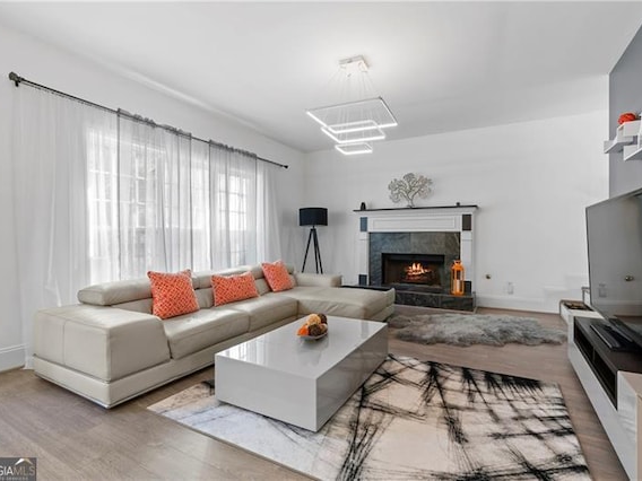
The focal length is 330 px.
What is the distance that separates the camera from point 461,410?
6.59ft

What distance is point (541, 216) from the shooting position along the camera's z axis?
4.61m

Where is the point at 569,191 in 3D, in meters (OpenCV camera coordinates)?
(3.38, -0.67, 4.44)

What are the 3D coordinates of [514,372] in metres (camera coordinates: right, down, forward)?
(1.53, 1.04, 2.58)

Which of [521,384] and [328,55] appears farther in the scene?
[328,55]

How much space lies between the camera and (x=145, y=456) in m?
1.63

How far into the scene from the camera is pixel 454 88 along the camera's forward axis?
143 inches

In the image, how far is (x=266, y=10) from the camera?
2.38m

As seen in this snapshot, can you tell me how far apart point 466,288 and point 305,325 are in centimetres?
331

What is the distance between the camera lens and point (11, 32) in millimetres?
2688

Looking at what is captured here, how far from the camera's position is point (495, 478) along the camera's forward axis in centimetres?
144

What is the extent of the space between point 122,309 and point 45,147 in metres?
1.55

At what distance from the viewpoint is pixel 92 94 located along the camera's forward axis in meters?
3.17

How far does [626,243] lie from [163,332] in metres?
2.98

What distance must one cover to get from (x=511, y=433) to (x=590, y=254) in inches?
64.2

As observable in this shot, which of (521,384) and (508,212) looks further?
(508,212)

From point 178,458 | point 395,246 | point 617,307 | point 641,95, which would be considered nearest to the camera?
point 178,458

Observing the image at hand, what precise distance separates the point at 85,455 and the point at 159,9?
2.81 metres

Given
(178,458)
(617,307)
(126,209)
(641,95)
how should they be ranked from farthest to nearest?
(126,209)
(641,95)
(617,307)
(178,458)

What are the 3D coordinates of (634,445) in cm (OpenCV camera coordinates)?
(123, 81, 127)

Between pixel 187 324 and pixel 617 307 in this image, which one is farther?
pixel 187 324

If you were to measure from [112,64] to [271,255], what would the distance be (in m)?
3.18

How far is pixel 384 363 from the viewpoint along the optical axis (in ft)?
8.94
